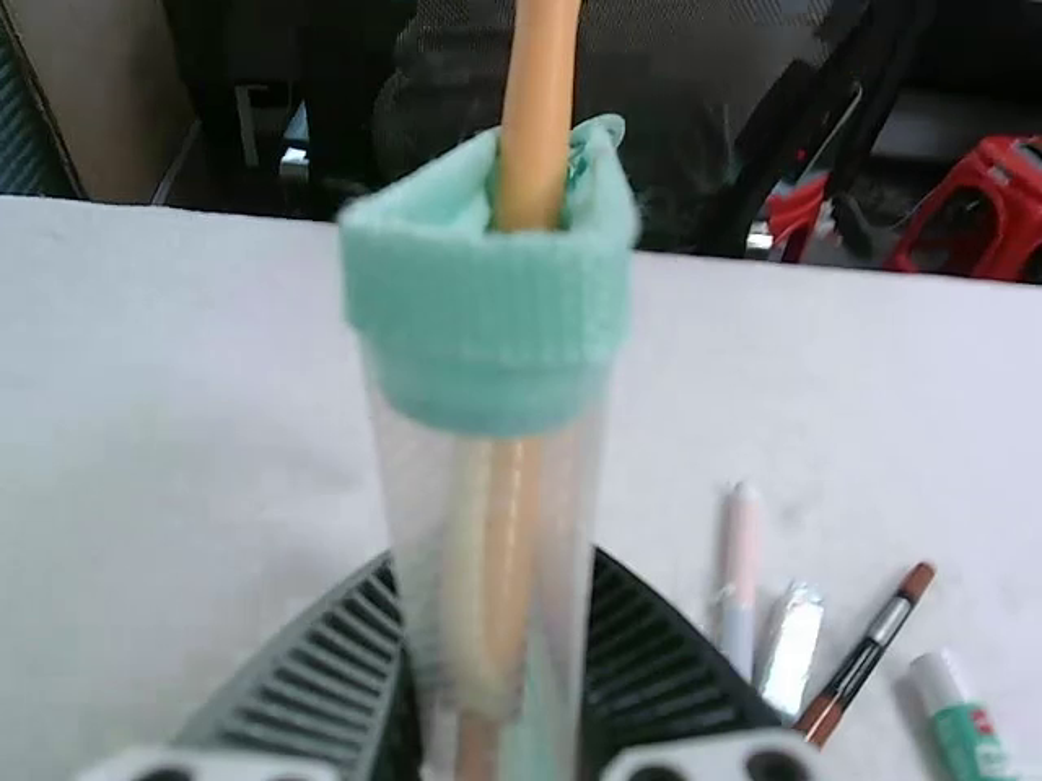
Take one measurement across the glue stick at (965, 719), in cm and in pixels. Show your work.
Actual size ≈ 2.0 cm
Opposite edges: (935, 733), (985, 710)
Apparent size = √((985 - 935)² + (733 - 710)²) = 55 px
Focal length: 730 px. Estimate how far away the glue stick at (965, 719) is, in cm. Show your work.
Depth = focal length × actual size / apparent size = 730 × 2.0 / 55 = 26.5 cm
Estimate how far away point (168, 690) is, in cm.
25.3
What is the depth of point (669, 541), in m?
0.32
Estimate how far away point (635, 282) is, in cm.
44.6
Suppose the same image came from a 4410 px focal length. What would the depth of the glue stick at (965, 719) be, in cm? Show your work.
Depth = focal length × actual size / apparent size = 4410 × 2.0 / 55 = 160.4 cm
